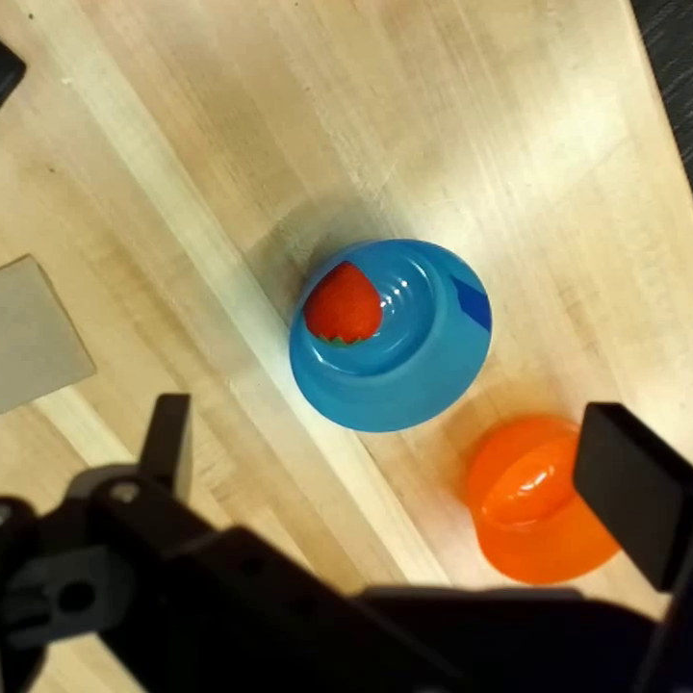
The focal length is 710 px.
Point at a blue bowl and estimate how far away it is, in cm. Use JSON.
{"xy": [412, 390], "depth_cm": 44.9}
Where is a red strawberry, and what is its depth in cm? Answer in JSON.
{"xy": [344, 302], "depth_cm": 39.8}
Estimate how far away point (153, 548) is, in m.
0.10
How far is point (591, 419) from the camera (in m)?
0.15
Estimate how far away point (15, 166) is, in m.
0.39
